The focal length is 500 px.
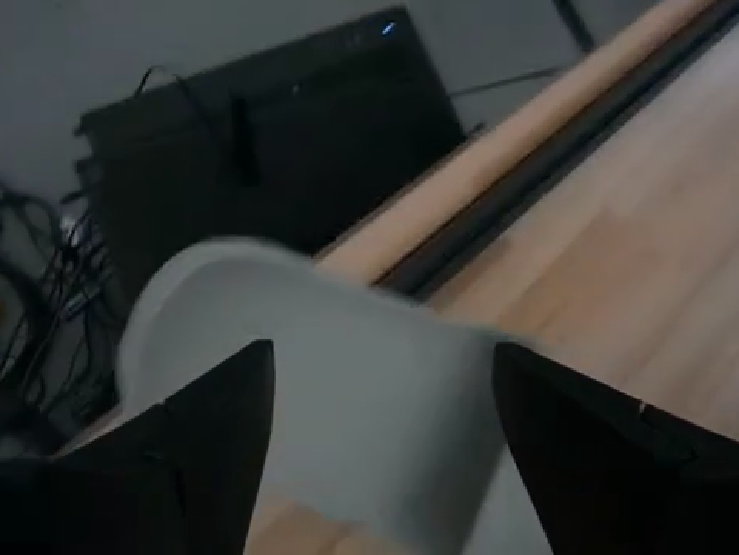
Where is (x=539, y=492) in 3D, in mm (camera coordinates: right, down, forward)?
(29, 37, 88)

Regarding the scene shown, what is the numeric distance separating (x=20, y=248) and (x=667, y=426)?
3.566 ft

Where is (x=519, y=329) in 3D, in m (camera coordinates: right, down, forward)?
(0.080, 0.028, 0.274)

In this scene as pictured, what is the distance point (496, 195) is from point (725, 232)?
19.4 cm

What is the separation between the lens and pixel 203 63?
1.074 m

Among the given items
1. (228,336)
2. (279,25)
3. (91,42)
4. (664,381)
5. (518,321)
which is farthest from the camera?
(279,25)

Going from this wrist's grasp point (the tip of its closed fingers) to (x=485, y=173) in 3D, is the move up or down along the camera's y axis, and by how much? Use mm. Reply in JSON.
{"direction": "up", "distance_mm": 75}

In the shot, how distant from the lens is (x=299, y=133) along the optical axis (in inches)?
23.37

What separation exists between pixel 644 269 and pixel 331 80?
1.462ft

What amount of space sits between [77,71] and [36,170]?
221 millimetres

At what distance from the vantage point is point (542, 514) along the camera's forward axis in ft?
0.289

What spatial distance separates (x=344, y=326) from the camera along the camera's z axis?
20.2 centimetres

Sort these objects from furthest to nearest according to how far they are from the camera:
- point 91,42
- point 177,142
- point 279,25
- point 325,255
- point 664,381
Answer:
point 279,25 → point 91,42 → point 177,142 → point 664,381 → point 325,255

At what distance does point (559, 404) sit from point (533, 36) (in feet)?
5.109

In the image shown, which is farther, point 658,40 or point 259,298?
point 658,40

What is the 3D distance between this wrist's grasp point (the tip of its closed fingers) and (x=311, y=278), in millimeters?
87

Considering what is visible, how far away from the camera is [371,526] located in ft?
0.747

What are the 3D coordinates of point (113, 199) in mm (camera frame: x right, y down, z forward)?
(-268, -81, 504)

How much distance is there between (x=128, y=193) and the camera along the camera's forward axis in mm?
508

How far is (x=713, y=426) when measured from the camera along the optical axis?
0.330 metres

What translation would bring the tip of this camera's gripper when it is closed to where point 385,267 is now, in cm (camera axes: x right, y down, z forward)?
(0.4, -2.5, 12.7)

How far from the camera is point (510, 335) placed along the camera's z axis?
27.1 cm

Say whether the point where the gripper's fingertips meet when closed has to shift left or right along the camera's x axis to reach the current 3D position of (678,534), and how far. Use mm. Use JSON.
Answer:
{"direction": "right", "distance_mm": 32}

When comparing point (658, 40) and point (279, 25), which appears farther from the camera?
point (279, 25)

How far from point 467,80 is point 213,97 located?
3.039ft

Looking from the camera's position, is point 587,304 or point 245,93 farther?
point 245,93

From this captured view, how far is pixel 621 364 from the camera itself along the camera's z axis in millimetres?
302
